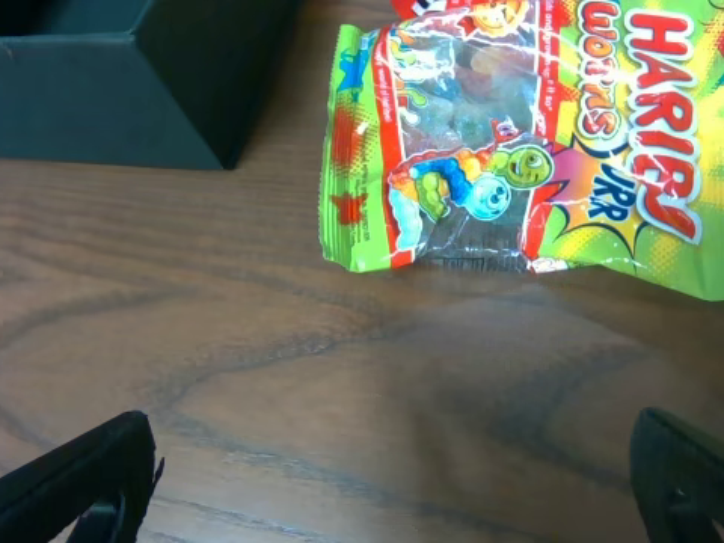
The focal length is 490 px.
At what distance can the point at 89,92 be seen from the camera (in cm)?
20.6

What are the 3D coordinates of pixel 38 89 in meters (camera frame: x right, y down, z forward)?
(-0.136, -0.077, 0.210)

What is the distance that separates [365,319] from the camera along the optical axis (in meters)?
0.20

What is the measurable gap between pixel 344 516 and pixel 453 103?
0.16 meters

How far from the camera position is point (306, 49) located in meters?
0.28

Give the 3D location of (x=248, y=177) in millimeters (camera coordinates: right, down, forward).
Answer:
(-55, -46, 242)

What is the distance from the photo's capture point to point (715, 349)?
16.4cm

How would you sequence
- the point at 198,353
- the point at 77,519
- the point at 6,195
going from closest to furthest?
the point at 77,519 < the point at 198,353 < the point at 6,195

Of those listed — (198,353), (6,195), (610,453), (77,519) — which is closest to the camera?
(77,519)

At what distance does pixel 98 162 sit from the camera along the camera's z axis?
0.26 metres

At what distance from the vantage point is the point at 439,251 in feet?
0.59

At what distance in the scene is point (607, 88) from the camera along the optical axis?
0.18m

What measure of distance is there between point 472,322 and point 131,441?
0.420ft

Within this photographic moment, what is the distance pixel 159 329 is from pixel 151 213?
0.06m

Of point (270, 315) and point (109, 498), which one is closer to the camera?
point (109, 498)

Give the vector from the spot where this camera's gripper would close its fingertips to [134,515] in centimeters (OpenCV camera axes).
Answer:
(-4.6, 1.1, -0.2)

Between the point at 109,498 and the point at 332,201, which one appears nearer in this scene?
the point at 109,498

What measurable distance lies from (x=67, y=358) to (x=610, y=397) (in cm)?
21.9

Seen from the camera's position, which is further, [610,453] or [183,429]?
[183,429]

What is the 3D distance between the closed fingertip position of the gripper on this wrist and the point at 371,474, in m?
0.08

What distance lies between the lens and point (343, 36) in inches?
8.87

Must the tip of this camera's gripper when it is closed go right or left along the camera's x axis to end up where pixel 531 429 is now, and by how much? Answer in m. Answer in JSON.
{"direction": "right", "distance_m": 0.054}

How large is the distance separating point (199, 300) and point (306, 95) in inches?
4.80

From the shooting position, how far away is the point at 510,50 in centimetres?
18.6

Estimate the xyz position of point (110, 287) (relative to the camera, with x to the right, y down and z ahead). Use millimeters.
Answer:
(-115, 7, 228)

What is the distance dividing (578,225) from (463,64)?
3.10 inches

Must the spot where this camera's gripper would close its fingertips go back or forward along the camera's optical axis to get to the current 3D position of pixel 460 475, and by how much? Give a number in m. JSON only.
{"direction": "forward", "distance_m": 0.069}
